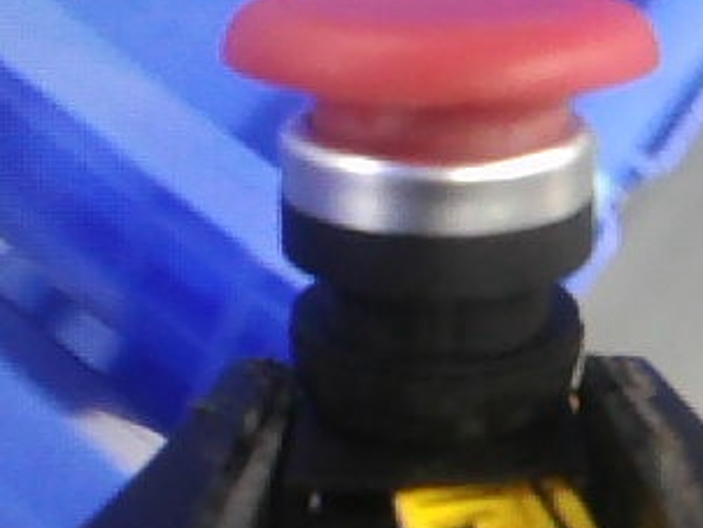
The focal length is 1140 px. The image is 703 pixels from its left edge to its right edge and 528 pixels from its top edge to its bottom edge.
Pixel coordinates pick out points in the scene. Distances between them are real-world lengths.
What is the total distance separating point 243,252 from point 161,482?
0.377 feet

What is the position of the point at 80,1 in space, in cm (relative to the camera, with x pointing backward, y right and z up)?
(-40.7, -9.5, 9.3)

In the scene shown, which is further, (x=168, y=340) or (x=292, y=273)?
(x=168, y=340)

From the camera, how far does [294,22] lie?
99 mm

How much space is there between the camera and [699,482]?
3.75 inches

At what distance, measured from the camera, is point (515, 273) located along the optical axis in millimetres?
104

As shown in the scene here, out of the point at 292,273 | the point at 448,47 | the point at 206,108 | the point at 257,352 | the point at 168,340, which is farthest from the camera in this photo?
the point at 206,108

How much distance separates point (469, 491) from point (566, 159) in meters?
0.03

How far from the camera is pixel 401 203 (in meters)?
0.10

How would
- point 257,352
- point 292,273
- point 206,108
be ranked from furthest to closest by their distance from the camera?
point 206,108, point 257,352, point 292,273

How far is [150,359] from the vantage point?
12.74 inches

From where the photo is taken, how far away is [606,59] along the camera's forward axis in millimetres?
98

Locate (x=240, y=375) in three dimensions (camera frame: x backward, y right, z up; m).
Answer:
(-0.121, -0.011, -0.011)

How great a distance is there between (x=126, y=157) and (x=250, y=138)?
0.19 m

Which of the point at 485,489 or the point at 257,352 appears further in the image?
the point at 257,352

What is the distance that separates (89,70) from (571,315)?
0.409ft

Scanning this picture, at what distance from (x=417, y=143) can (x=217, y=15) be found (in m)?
0.33

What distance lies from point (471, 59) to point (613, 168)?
139mm

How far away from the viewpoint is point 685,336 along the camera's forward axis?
140.4cm

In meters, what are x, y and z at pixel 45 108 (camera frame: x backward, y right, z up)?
(-0.218, -0.057, 0.029)

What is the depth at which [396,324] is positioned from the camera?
108 mm

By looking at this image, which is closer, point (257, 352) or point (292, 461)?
point (292, 461)

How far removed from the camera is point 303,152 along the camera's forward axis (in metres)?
0.11
